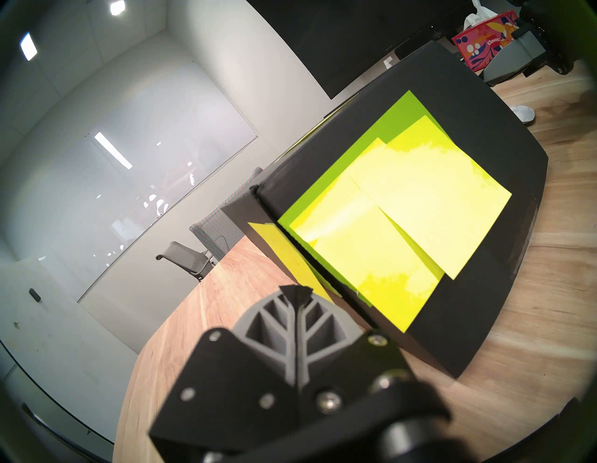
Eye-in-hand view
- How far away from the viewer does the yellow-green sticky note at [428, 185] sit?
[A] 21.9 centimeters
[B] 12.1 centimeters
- [B]
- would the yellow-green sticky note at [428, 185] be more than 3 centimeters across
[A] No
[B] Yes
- [B]
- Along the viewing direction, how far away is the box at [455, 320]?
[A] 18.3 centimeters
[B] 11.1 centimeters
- [B]
